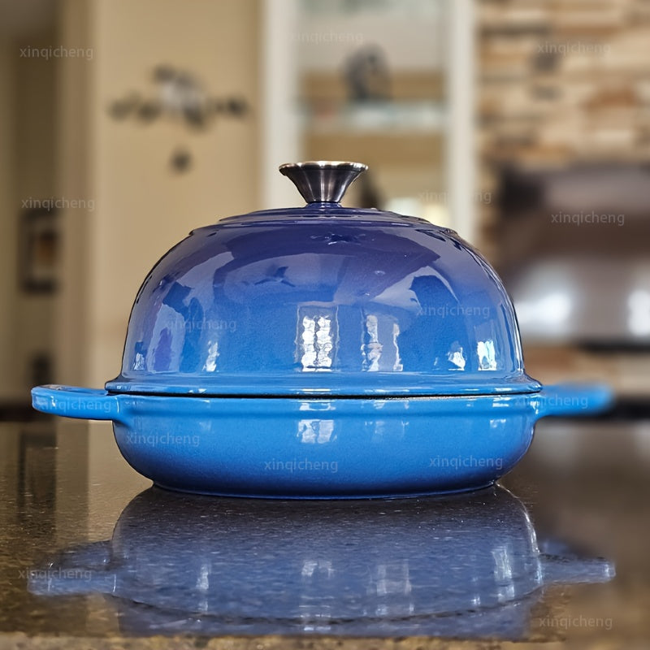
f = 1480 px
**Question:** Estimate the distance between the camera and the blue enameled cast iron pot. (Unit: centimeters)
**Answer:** 82.9 cm

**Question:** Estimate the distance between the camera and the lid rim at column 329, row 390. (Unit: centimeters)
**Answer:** 81.6 cm

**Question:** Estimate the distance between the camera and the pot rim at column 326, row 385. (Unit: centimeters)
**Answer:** 81.8 cm

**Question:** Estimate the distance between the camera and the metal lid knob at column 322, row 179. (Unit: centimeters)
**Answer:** 92.8 cm

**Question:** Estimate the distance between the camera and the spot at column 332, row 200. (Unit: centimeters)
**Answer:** 93.5 cm

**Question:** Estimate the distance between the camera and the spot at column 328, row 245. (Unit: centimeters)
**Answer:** 85.9 cm

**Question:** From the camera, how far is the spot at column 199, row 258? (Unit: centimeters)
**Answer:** 87.9 cm

